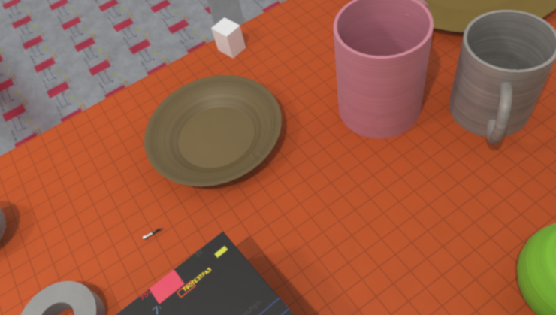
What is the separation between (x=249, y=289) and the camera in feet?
1.172

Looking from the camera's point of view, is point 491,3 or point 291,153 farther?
point 491,3

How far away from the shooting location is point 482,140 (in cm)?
47.6

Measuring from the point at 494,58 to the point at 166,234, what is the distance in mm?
375

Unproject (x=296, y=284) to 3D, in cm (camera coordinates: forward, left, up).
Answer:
(42.1, -1.6, -11.1)

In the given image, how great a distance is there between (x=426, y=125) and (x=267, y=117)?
0.543 ft

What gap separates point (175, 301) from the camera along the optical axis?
1.181 ft

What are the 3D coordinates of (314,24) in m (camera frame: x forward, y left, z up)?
(0.608, -0.046, 0.168)

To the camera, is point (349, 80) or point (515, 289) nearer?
point (515, 289)

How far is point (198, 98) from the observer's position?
1.799 ft

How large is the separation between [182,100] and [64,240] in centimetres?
19.0

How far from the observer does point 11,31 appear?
7.494 feet

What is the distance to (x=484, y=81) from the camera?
424 mm

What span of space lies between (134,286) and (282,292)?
137 mm

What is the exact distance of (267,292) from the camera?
1.160 feet

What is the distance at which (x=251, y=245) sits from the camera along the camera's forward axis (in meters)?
0.449
